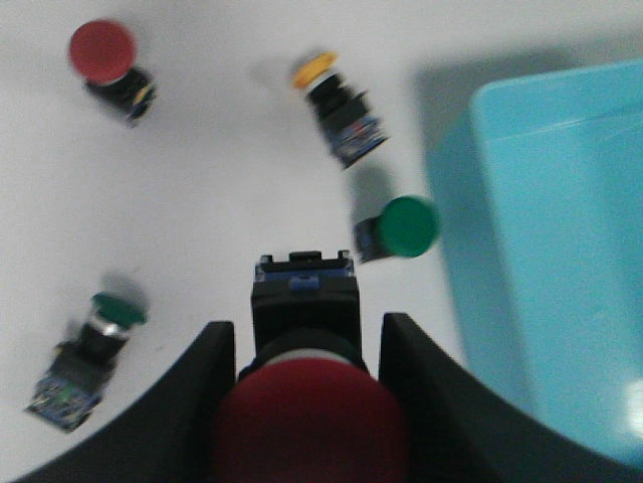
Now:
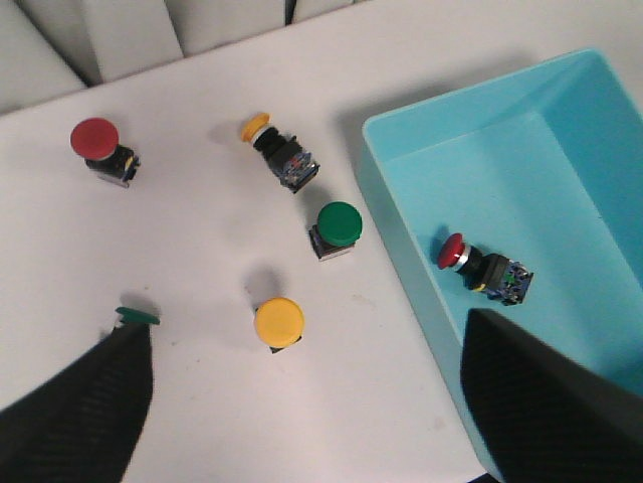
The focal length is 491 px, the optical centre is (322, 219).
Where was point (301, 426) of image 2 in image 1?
hidden
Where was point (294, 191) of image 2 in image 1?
[346, 166]
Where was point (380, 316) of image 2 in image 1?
hidden
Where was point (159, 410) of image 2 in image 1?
hidden
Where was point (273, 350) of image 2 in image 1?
hidden
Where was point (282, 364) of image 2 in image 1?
hidden
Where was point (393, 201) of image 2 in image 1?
[492, 213]
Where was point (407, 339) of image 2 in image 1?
hidden
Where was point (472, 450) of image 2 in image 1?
out of view
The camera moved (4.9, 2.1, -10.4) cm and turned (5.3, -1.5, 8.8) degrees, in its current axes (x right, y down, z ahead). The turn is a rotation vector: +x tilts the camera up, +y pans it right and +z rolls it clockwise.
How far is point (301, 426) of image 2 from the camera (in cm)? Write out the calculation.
Match in image 1: hidden, so can't triangulate
Depth ≈ 42.5 cm
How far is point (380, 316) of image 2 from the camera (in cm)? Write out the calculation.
Match in image 1: hidden, so can't triangulate
Depth ≈ 45.9 cm
